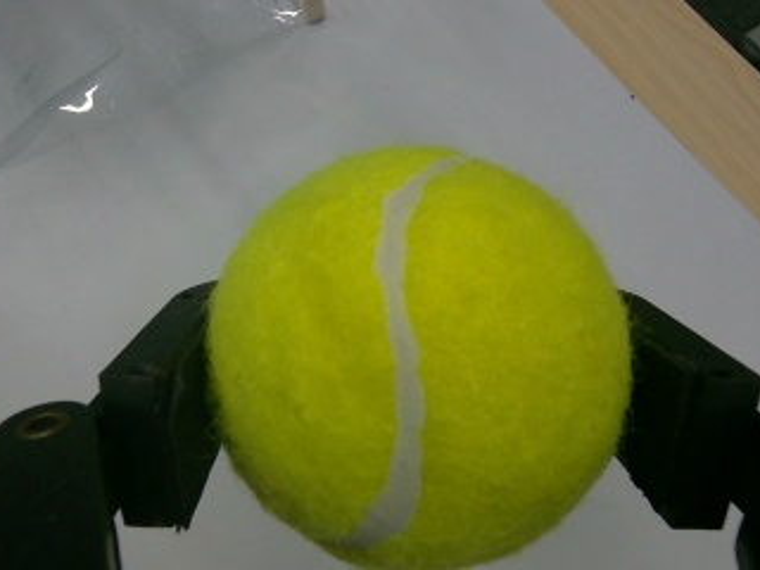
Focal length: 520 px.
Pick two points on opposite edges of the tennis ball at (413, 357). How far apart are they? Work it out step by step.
True span ≈ 5.8 cm
Opposite edges: (210, 357), (628, 357)
Span in the image = 628 − 210 = 418 px
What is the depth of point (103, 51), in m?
0.27
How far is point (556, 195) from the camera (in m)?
0.26
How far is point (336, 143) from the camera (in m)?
0.26
